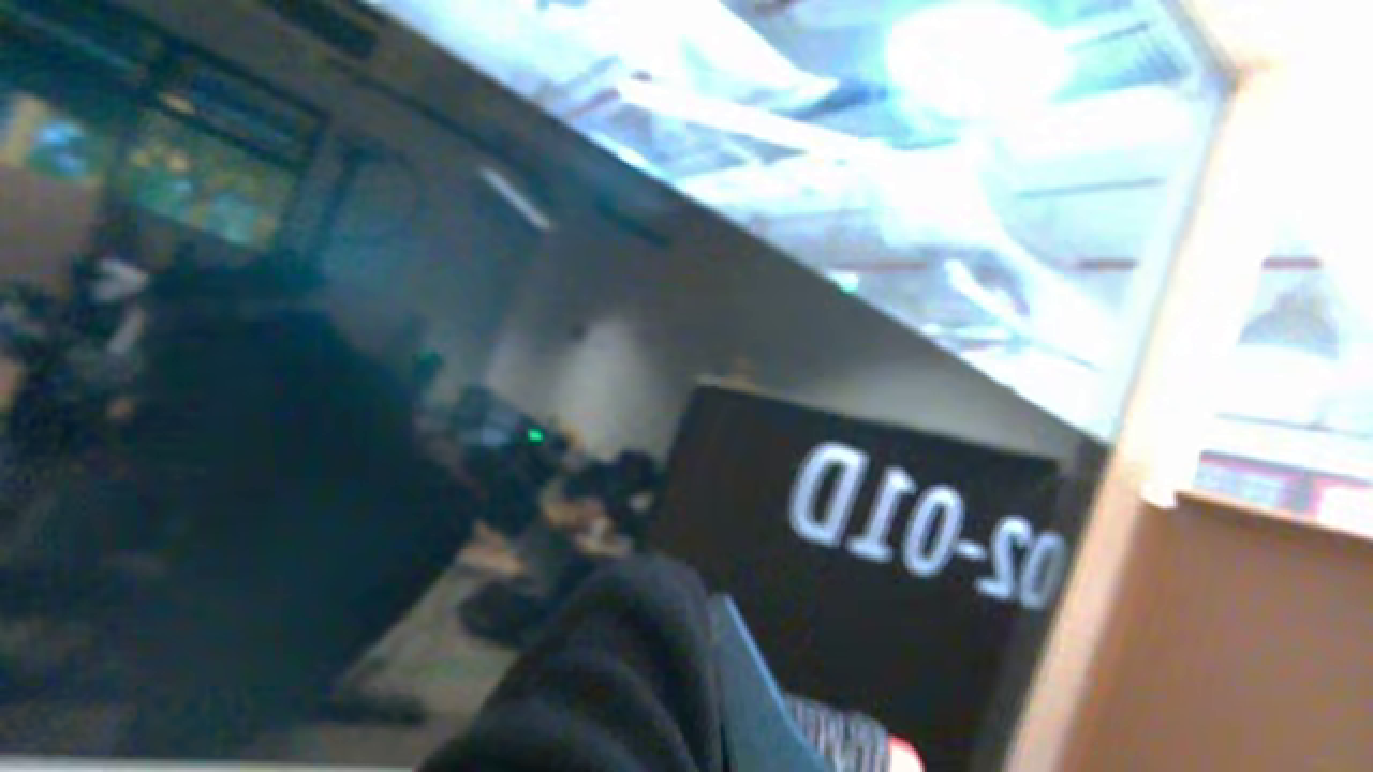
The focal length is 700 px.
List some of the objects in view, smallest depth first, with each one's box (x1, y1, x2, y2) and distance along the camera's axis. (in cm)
- ceiling light: [618, 79, 884, 157], 50.7 cm
- black sign with lettering: [650, 388, 1101, 770], 67.5 cm
- ceiling light: [944, 259, 1025, 330], 67.9 cm

